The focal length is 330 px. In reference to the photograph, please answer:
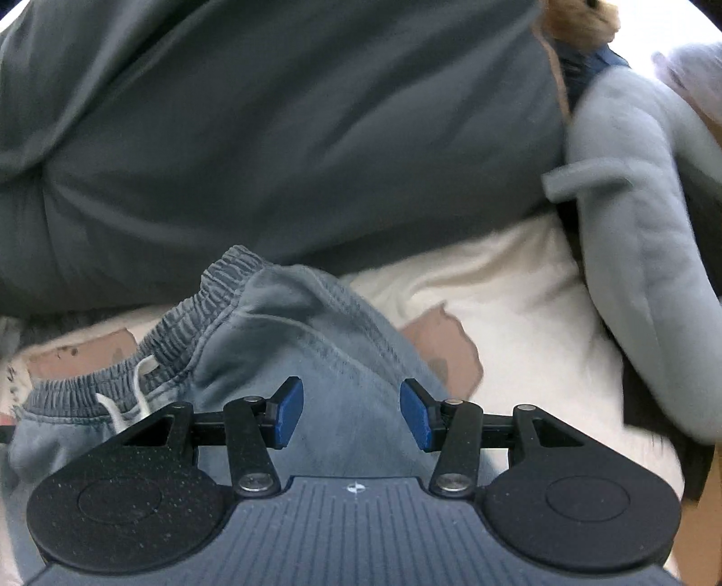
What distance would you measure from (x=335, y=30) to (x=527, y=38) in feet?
0.424

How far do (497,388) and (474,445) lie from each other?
0.478ft

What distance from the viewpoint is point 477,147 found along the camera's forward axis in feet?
0.623

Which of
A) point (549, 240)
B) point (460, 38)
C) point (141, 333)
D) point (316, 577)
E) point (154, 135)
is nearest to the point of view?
point (316, 577)

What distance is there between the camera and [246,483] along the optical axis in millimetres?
52

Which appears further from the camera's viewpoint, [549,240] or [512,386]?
[549,240]

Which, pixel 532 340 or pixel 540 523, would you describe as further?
pixel 532 340

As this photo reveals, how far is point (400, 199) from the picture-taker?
8.57 inches

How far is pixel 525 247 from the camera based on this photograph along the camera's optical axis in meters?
0.227

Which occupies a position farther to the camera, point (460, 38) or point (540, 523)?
point (460, 38)

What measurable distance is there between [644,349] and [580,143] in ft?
0.464

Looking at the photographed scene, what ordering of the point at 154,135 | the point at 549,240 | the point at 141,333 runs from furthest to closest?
1. the point at 141,333
2. the point at 549,240
3. the point at 154,135

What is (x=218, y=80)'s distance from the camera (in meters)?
0.167

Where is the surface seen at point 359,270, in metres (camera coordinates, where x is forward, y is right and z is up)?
(0.272, -0.002, 0.020)

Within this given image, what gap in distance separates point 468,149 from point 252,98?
0.142m

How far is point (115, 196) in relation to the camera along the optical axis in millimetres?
211

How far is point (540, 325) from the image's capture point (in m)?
0.206

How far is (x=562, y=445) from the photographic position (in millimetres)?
68

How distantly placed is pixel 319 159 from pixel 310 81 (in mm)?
52

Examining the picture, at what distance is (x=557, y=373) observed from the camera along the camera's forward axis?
18.8 cm

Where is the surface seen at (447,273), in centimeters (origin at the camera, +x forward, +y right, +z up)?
(23.8, 6.3, 1.5)

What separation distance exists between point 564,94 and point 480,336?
189mm

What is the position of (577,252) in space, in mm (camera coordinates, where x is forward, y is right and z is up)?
(222, 171, 34)
